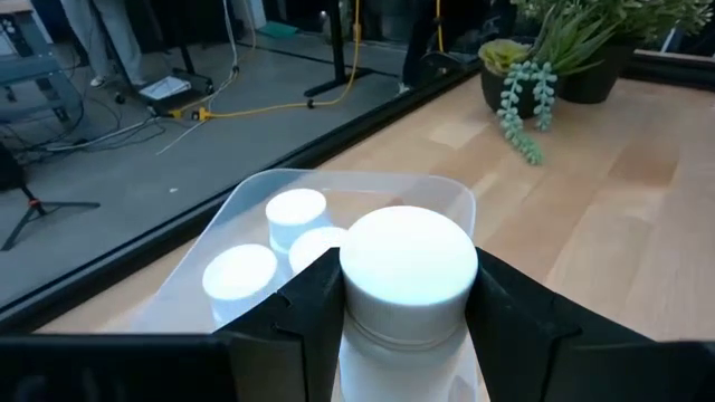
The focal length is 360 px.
Question: Tell me how far into the scene the white cap seen at (408, 252) sits, measured from the camera. Use a full sentence.
Answer: The z-distance from the camera to the white cap seen at (408, 252) is 95 mm.

Question: Tell me how wide the white cap seen at (408, 252) is. Use a full sentence.
Answer: A gripper closing on the white cap seen at (408, 252) needs an opening of about 33 mm.

